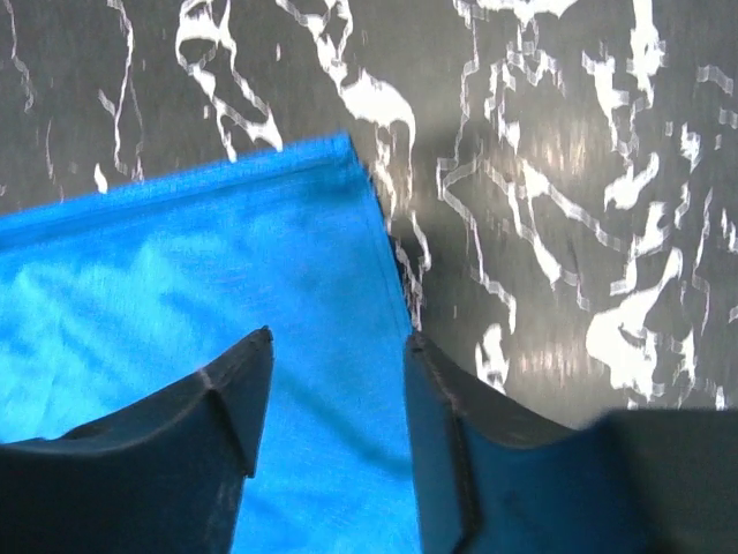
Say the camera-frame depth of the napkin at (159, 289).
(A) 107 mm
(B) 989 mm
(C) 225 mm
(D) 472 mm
(C)
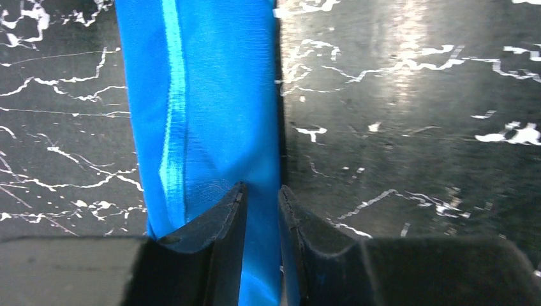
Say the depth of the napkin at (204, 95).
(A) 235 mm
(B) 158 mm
(B)
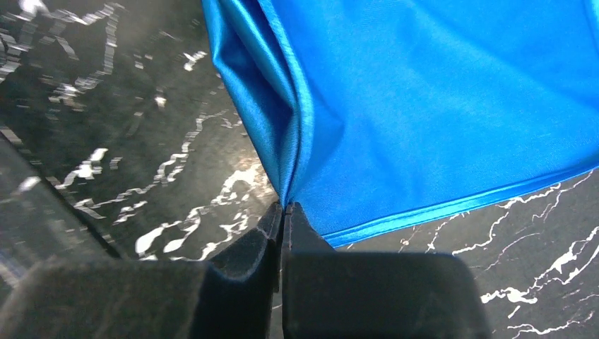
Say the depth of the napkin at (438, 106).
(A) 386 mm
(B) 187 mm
(B)
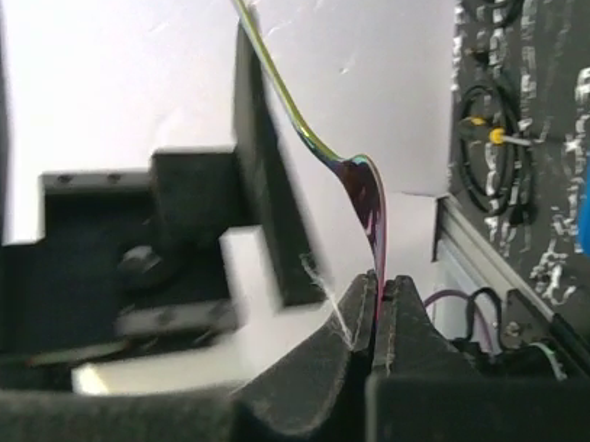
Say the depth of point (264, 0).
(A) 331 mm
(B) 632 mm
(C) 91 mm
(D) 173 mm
(B)
